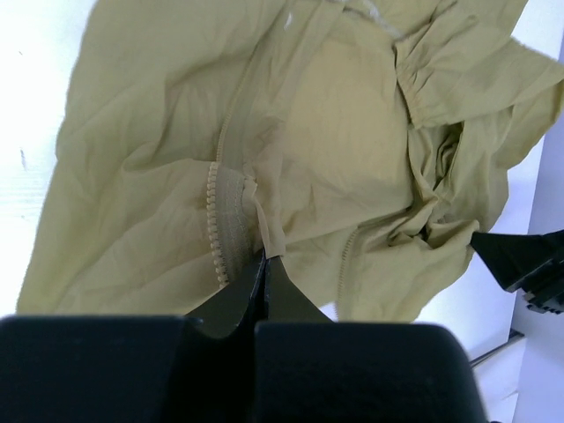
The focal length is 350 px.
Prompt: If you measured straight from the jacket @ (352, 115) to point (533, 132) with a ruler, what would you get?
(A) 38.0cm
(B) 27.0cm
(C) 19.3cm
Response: (B)

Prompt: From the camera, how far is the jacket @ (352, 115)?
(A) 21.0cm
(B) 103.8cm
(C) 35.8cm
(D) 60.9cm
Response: (C)

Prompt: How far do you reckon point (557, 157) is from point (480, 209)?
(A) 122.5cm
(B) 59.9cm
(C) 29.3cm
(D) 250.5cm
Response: (C)

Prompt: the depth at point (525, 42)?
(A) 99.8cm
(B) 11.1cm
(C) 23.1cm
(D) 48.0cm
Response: (D)

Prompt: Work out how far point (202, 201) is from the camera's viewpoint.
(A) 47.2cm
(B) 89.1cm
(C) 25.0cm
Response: (C)

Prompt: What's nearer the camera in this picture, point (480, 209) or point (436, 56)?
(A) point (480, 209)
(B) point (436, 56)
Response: (B)

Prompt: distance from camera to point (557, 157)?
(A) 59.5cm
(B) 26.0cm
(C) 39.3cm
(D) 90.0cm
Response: (A)

